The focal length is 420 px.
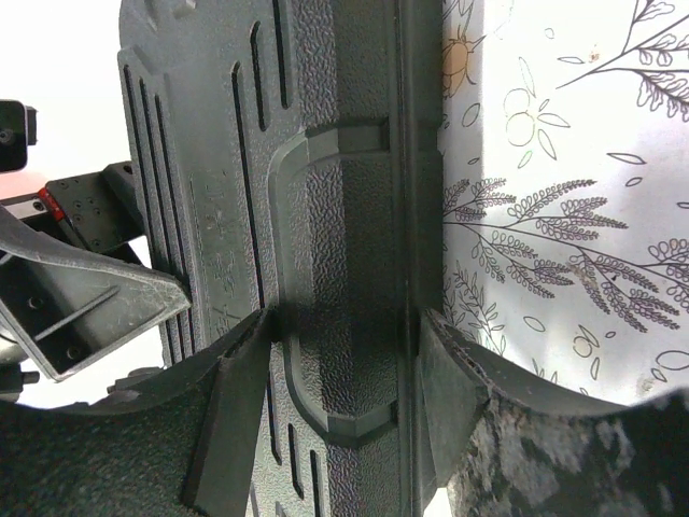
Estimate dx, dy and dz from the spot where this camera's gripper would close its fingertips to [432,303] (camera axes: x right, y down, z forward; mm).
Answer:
(31, -4, 4)

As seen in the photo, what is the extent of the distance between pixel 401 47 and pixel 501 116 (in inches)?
1.54

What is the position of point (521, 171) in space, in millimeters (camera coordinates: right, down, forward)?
(54, -29, 131)

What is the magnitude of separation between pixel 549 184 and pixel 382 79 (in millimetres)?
58

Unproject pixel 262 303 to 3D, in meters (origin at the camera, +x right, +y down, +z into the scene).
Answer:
(-0.031, 0.015, 0.154)

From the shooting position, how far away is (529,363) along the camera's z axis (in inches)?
5.53

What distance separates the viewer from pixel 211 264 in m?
0.179

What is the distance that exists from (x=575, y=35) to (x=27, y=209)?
26.9 centimetres

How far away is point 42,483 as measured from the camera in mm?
41

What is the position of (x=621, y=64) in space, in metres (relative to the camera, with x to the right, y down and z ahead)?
(0.066, -0.048, 0.101)

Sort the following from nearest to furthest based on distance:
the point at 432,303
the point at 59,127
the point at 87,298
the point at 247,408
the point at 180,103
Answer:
the point at 247,408, the point at 432,303, the point at 180,103, the point at 87,298, the point at 59,127

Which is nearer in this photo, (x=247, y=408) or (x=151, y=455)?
(x=151, y=455)

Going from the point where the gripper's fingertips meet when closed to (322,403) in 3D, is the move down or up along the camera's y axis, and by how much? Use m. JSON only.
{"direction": "down", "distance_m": 0.026}

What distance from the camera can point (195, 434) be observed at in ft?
0.237

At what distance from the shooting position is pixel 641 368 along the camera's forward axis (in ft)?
0.358

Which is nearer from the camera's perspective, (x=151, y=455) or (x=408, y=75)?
(x=151, y=455)

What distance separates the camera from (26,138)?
249 millimetres

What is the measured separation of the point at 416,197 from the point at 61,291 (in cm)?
17.6

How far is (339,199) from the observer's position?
0.117 metres

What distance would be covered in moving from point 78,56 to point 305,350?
2.605 feet

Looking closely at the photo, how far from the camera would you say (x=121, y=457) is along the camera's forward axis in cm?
5.3

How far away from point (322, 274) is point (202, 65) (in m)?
0.096

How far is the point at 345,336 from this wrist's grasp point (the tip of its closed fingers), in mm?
24

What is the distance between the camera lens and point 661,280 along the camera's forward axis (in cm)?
10.1

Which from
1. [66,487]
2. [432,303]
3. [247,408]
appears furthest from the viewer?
[432,303]

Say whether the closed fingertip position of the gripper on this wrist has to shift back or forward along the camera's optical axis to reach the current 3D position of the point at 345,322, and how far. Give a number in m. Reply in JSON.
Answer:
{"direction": "back", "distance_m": 0.025}

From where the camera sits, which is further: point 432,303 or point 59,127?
point 59,127
